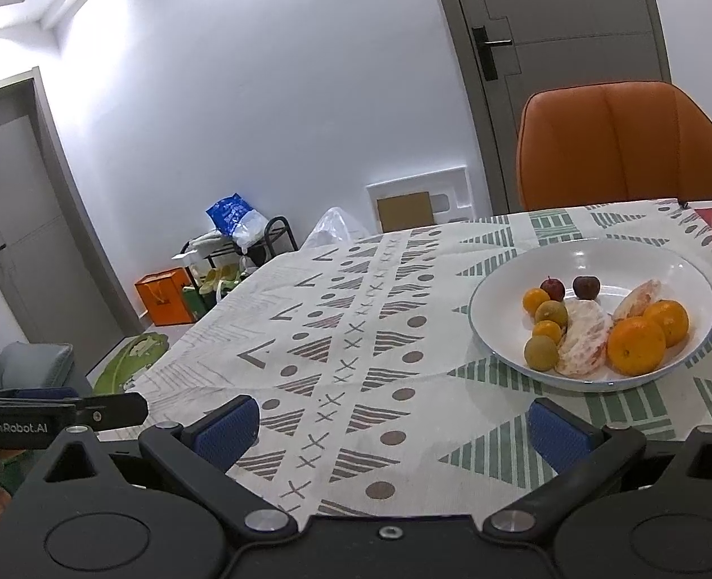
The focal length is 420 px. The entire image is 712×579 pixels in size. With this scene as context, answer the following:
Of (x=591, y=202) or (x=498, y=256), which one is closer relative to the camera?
(x=498, y=256)

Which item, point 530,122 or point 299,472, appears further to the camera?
point 530,122

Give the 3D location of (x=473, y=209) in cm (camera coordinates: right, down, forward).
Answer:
(50.5, -34.8, 174.5)

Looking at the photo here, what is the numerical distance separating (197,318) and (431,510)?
240.7 cm

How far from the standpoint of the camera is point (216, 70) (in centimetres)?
179.6

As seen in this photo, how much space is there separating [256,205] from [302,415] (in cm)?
190.9

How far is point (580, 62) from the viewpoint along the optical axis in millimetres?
1306

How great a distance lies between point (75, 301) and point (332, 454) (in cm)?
272.5

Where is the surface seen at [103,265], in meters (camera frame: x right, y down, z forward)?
(-1.674, -0.166, 2.410)

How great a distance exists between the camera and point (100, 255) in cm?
239.5

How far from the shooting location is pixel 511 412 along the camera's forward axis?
26.4 cm

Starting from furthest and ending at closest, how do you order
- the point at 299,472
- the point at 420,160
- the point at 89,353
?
the point at 89,353
the point at 420,160
the point at 299,472

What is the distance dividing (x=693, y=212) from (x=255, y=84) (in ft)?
6.152

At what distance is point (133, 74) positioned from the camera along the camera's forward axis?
75.46 inches

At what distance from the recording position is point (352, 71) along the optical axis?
1.634 metres

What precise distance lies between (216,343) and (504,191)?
1.506 meters

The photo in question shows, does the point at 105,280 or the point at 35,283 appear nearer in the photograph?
the point at 35,283

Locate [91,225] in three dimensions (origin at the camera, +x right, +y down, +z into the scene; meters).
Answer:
(-1.758, -0.425, 2.366)

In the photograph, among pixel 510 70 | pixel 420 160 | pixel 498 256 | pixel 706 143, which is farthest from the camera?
pixel 420 160

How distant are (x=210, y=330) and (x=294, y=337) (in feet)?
0.550

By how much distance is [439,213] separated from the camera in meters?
1.795

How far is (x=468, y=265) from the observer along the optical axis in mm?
468

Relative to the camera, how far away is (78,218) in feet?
7.422
